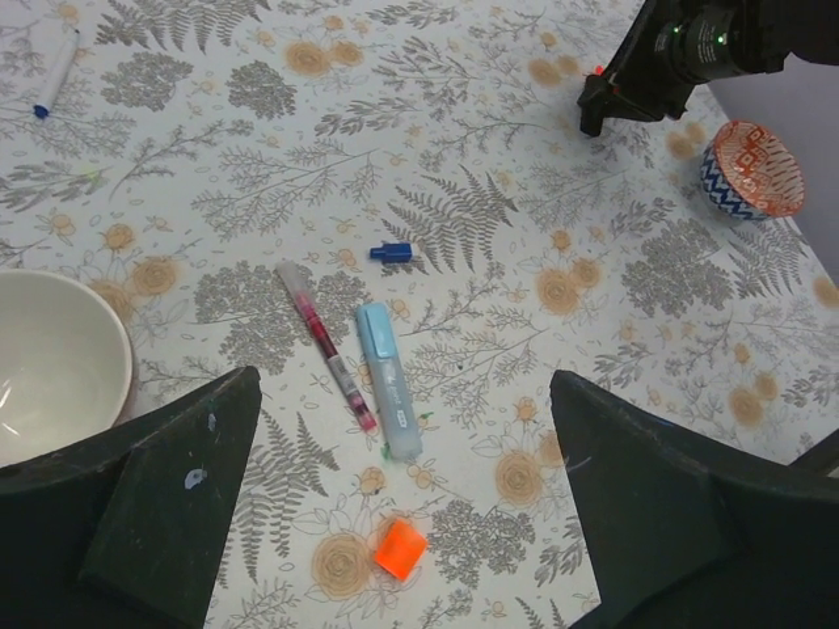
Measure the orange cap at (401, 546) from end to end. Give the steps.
Real span ≈ 3.1 cm
Edge pixels: (387, 570), (413, 529)
Apparent span = √((413 − 387)² + (570 − 529)²) = 49 px
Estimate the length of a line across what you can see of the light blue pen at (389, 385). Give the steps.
Real span ≈ 11.7 cm
Edge pixels: (369, 304), (408, 459)
Apparent span = √((408 − 369)² + (459 − 304)²) = 160 px
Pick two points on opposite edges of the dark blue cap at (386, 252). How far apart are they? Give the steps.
Real span ≈ 3.3 cm
Edge pixels: (370, 254), (410, 251)
Apparent span = √((410 − 370)² + (254 − 251)²) = 40 px
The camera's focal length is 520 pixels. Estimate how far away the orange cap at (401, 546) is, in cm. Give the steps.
Depth = focal length × real span ÷ apparent span = 520 × 3.1 ÷ 49 = 32.9 cm
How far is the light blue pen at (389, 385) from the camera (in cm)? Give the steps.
Depth = focal length × real span ÷ apparent span = 520 × 11.7 ÷ 160 = 38.0 cm
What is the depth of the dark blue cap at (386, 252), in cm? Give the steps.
Depth = focal length × real span ÷ apparent span = 520 × 3.3 ÷ 40 = 42.9 cm
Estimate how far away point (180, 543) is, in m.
0.099
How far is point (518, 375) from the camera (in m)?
0.427
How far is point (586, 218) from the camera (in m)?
0.509
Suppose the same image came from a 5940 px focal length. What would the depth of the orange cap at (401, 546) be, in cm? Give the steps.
Depth = focal length × real span ÷ apparent span = 5940 × 3.1 ÷ 49 = 375.8 cm
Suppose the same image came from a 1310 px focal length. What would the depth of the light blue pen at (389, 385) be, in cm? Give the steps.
Depth = focal length × real span ÷ apparent span = 1310 × 11.7 ÷ 160 = 95.8 cm
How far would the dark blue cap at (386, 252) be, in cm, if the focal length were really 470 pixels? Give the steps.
Depth = focal length × real span ÷ apparent span = 470 × 3.3 ÷ 40 = 38.8 cm
